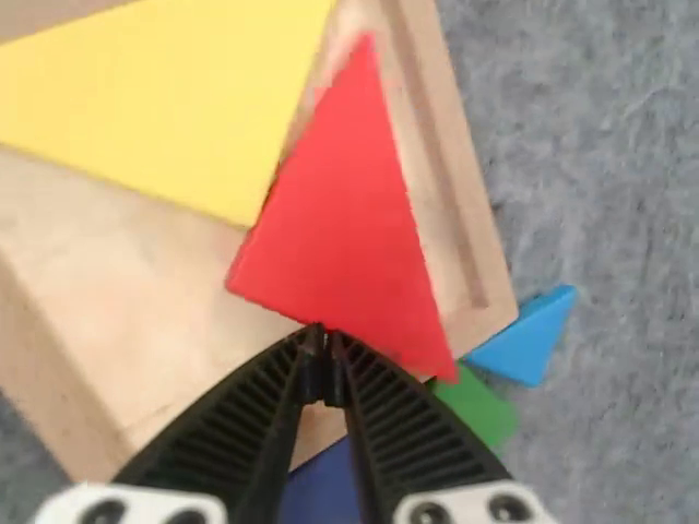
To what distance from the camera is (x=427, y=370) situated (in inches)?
5.83

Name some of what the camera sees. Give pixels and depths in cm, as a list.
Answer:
- large yellow triangle [165,98]: 10.3 cm
- wooden tray [465,235]: 14.4 cm
- red triangle [338,240]: 12.9 cm

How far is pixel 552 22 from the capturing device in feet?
0.524

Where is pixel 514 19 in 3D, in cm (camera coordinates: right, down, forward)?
(5.2, -7.3, 15.3)

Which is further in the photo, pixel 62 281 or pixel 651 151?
pixel 651 151

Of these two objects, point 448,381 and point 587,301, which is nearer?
point 448,381

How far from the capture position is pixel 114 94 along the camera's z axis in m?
0.099

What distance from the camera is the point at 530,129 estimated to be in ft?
0.535

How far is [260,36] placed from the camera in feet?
0.357

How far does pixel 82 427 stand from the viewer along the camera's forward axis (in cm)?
11.2

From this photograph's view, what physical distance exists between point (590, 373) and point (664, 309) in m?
0.049

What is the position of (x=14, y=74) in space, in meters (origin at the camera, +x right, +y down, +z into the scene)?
(-0.061, -0.034, 0.091)

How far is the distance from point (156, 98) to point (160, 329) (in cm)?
5.2

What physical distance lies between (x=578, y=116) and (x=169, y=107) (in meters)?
0.136

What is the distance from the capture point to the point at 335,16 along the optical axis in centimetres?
12.3

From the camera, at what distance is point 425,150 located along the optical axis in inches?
5.32

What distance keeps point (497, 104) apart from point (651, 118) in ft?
0.252

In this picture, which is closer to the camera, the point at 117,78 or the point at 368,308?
the point at 117,78
